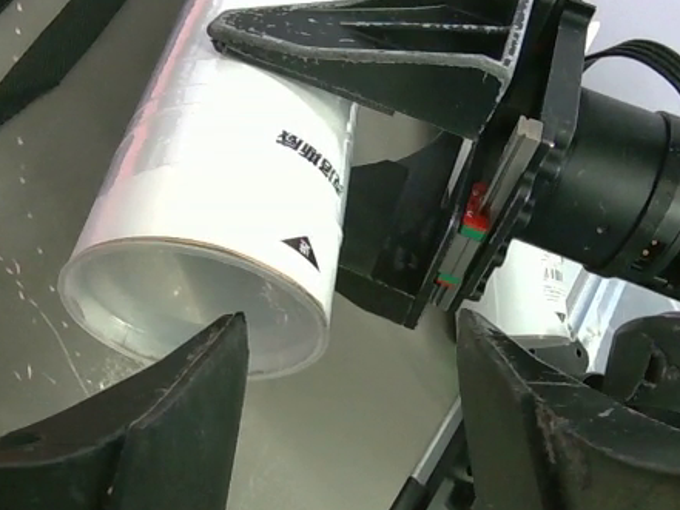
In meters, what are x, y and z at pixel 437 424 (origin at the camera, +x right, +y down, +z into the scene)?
(0.057, 0.100, 0.355)

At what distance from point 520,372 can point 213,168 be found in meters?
0.081

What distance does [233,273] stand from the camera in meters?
0.160

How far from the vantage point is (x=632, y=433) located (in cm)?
7.6

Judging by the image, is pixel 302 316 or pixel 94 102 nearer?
pixel 302 316

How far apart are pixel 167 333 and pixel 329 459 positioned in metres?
0.165

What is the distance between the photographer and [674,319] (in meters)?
0.298

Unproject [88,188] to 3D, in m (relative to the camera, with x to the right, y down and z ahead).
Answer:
(-0.108, -0.029, 0.259)

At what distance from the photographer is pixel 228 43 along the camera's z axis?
0.160m

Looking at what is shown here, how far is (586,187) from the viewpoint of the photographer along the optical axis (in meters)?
0.182

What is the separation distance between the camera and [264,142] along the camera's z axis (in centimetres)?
14.9

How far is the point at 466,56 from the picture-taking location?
5.63 inches

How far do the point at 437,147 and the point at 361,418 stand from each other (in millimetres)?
152

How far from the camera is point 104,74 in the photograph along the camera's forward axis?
274 mm

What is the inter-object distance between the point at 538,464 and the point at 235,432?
0.073 m

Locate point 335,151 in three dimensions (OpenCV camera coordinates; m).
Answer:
(-0.001, -0.029, 0.167)

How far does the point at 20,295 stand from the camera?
0.234 meters

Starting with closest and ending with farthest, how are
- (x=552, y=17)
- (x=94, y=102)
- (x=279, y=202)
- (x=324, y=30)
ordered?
(x=279, y=202) < (x=324, y=30) < (x=552, y=17) < (x=94, y=102)

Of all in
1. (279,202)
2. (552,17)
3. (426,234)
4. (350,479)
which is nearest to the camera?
(279,202)

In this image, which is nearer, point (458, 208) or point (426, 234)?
point (458, 208)

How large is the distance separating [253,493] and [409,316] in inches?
5.00

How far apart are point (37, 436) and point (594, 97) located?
18.1 centimetres

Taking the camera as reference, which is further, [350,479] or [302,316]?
[350,479]
